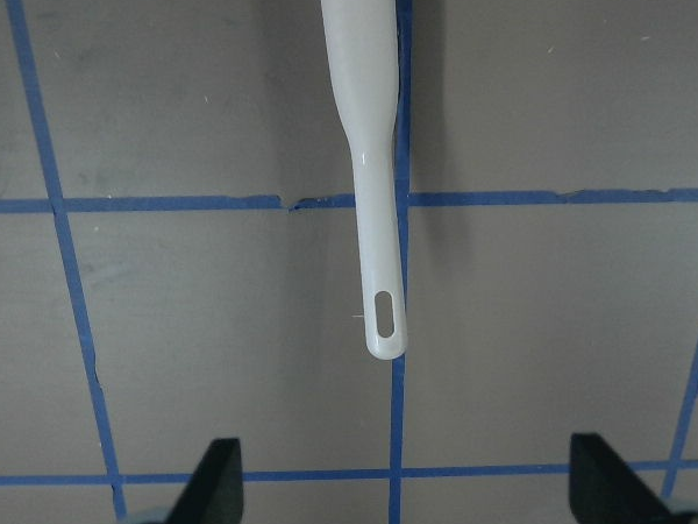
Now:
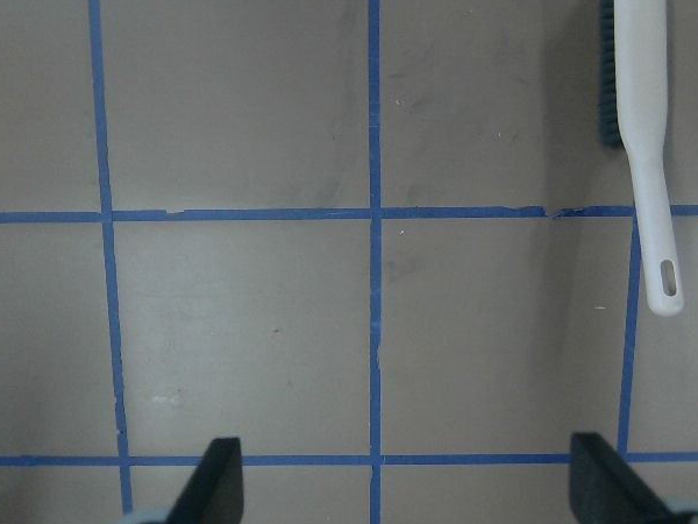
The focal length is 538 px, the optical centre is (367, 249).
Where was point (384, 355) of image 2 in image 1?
[103, 372]
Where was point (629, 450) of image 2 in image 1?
[404, 465]
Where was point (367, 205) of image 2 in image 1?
[44, 195]
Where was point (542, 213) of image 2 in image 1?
[277, 204]
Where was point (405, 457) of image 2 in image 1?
[148, 475]
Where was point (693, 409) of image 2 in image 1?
[478, 422]
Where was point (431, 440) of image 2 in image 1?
[175, 459]
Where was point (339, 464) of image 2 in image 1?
[73, 483]
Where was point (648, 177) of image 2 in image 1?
[367, 176]
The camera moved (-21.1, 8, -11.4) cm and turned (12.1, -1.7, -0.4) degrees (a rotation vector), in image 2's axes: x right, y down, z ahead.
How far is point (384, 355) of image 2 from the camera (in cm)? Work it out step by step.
In image 1: (103, 372)
Lens distortion: small
Corrected for the turn = (103, 372) rotated by (-12.1, 1.7, 0.4) degrees = (103, 495)
Shift in x = 103 - 384 = -281 px
Pixels from centre = 103 - 367 = -264 px
Depth = (focal length * move right - pixels from centre * move ahead) / shift = (538 * (-21.1) - (-264) * (-11.4)) / (-281) = (-11351.8 - 3009.6) / (-281) = -14361.4 / (-281) = 51.1 cm
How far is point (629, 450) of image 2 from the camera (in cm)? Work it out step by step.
In image 1: (404, 465)
Lens distortion: small
Corrected for the turn = (404, 465) rotated by (-12.1, 1.7, 0.4) degrees = (423, 613)
Shift in x = 423 - 629 = -206 px
Pixels from centre = 423 - 367 = 56 px
Depth = (focal length * move right - pixels from centre * move ahead) / shift = (538 * (-21.1) - 56 * (-11.4)) / (-206) = (-11351.8 - (-638.4)) / (-206) = -10713.4 / (-206) = 52.0 cm
